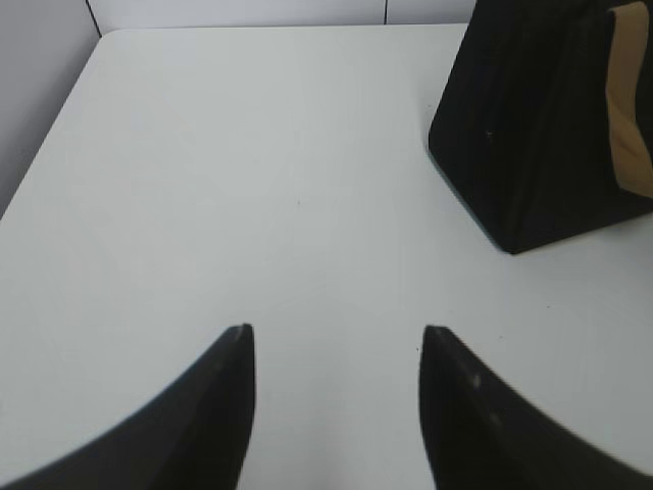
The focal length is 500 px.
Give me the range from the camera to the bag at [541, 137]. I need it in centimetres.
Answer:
Approx. 33.8 centimetres.
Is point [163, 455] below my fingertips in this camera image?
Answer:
Yes.
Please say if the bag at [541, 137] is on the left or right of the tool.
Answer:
Right.
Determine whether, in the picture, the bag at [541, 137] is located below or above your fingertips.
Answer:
Above.
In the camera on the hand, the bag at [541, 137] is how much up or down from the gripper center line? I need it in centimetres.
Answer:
1.3 centimetres up.
